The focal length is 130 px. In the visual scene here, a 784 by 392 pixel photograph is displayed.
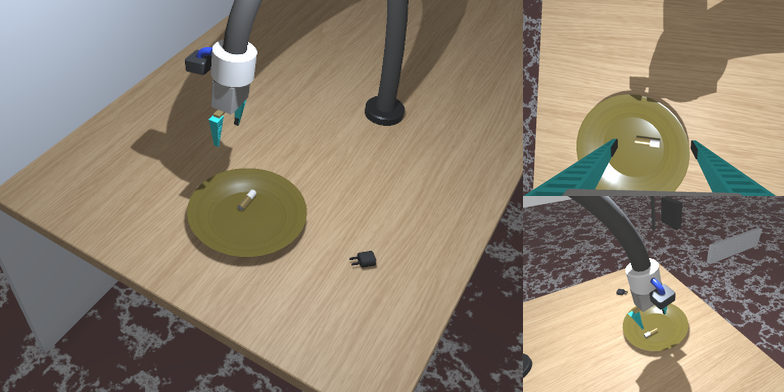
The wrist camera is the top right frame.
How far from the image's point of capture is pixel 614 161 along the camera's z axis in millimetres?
275

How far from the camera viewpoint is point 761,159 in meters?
0.25

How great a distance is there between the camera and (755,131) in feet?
0.80

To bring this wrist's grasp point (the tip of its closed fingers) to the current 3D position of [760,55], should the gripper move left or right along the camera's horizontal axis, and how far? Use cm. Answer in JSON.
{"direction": "right", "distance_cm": 19.7}

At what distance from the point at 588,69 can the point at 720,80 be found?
0.891 feet

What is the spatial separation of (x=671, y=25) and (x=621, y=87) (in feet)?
0.52

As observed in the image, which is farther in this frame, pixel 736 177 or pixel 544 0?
pixel 544 0

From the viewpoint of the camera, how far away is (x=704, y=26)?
24.0cm

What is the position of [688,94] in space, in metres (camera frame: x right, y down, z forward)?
(0.070, -0.007, 0.253)

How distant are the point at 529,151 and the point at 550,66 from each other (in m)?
1.24

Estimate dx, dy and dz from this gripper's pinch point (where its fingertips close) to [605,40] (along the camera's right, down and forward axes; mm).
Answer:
(-101, -163, 138)

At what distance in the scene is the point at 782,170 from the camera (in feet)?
0.80

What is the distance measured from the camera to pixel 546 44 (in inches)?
10.88

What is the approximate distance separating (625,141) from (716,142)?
18.8cm

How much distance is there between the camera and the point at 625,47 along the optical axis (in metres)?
0.26

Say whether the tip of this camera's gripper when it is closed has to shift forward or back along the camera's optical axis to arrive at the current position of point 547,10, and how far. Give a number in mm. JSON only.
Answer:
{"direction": "forward", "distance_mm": 146}

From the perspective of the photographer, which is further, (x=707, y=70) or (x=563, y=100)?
(x=563, y=100)

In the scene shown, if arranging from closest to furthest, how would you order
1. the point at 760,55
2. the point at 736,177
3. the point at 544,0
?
the point at 736,177 < the point at 760,55 < the point at 544,0

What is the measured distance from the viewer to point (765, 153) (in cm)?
24.5

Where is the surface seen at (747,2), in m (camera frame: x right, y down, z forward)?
(0.170, -0.174, 0.229)

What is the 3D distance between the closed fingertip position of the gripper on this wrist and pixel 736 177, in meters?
0.07

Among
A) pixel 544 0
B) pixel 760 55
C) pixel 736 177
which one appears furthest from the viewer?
pixel 544 0

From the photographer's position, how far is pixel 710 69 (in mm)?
245

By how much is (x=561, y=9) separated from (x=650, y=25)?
0.20m

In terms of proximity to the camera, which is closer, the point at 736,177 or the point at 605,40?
the point at 736,177

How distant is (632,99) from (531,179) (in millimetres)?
1470

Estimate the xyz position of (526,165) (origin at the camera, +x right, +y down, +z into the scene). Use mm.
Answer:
(-1080, 573, 1072)
